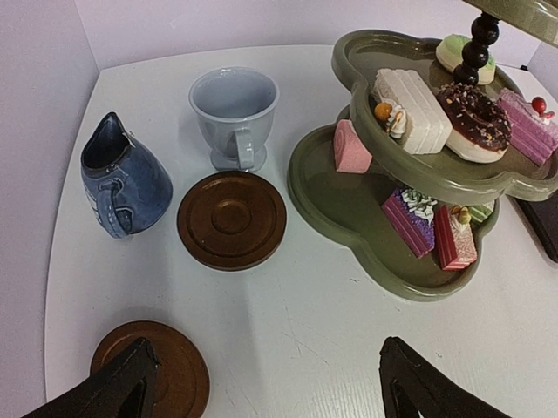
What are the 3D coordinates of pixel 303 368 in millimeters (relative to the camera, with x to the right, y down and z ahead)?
(29, 143, 229)

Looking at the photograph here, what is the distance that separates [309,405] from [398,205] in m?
0.213

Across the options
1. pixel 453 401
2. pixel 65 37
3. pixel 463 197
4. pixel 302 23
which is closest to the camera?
pixel 453 401

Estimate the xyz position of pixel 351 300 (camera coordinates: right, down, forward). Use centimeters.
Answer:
(7.6, 9.1, 26.3)

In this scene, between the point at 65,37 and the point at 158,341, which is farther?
the point at 65,37

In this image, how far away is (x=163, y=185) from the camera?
0.968 ft

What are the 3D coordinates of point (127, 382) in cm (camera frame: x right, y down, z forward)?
(-4.2, 5.3, 7.0)

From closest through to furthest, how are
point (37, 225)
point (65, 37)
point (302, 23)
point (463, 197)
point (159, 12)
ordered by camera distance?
point (463, 197) < point (37, 225) < point (65, 37) < point (159, 12) < point (302, 23)

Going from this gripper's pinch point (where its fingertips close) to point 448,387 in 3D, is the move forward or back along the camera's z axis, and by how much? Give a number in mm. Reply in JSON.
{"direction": "back", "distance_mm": 36}

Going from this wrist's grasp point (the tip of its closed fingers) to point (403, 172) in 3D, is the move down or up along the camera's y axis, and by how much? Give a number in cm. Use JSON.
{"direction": "up", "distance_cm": 7.2}

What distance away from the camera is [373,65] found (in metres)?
0.248

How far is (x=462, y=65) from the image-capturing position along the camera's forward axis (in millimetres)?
195

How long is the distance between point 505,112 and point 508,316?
0.775 feet

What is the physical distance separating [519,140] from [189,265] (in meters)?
0.321

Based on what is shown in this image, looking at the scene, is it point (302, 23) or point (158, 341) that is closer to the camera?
point (158, 341)

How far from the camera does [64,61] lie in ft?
1.071

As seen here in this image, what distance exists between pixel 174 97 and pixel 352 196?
0.942 ft

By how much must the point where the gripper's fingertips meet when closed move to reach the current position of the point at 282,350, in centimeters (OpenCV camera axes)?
(1.1, 7.5, 14.4)

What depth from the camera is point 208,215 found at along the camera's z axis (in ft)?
0.960

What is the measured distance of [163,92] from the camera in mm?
409

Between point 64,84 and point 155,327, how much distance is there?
35.8cm

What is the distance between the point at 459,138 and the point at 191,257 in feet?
0.823

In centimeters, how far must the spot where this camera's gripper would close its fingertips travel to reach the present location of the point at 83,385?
6.1

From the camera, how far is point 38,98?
0.268 meters

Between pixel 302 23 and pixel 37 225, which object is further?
pixel 302 23

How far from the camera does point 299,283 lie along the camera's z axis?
0.887 feet

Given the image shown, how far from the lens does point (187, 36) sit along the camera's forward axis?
18.14 inches
